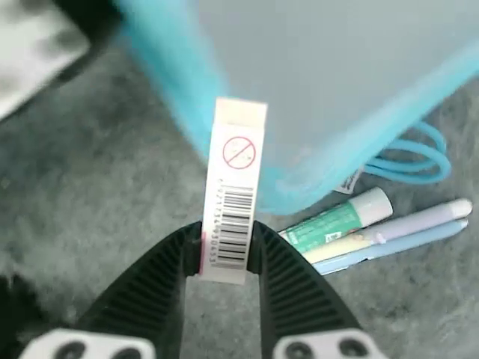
The estimated length of the white eraser at pixel (230, 202) is 6.5 centimeters.
Out of the white eraser at pixel (230, 202) and the green glue stick at pixel (337, 222), closest to the camera is the white eraser.
The true width of the white eraser at pixel (230, 202) is 1.7 centimeters.
